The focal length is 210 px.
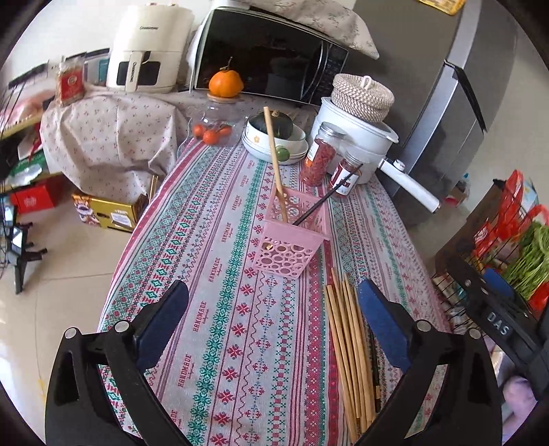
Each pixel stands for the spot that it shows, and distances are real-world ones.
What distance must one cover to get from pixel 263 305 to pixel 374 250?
26.4cm

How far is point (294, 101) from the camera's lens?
593mm

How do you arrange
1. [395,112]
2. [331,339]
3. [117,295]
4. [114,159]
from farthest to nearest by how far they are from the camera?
1. [395,112]
2. [114,159]
3. [331,339]
4. [117,295]

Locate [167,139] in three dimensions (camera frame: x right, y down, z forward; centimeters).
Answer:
(-30.3, -24.1, 51.4)

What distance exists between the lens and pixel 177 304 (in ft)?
0.304

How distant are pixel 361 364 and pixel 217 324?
0.624ft

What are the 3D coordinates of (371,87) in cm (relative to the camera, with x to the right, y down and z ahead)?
(25.5, -35.8, 42.8)

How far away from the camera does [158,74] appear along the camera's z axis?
412mm

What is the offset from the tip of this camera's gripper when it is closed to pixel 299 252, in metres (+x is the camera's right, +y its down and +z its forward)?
(0.031, -0.001, 0.124)

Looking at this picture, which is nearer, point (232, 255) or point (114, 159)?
point (232, 255)

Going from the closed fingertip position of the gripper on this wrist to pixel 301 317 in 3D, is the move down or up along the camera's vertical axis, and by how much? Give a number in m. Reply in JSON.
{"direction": "down", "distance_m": 0.088}

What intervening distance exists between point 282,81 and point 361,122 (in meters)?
0.291

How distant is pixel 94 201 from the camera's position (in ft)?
1.562

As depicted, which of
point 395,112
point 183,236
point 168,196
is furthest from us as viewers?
point 395,112

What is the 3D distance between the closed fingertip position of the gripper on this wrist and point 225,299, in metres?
0.146

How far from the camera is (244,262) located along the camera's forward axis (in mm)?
296

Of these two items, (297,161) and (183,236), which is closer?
(183,236)

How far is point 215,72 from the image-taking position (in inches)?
17.34

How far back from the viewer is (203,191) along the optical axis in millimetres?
372

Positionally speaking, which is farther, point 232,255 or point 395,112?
point 395,112

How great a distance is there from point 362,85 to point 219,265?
20.50 inches

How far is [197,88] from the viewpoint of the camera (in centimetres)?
45.4

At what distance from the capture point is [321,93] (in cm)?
59.4

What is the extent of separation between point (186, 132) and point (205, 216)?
0.361 meters

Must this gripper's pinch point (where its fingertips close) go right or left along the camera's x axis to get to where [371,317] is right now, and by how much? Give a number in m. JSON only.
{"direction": "right", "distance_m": 0.051}

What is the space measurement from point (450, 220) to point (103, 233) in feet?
8.441

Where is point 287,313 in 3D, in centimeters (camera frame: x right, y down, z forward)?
(1.7, 11.6, 25.8)
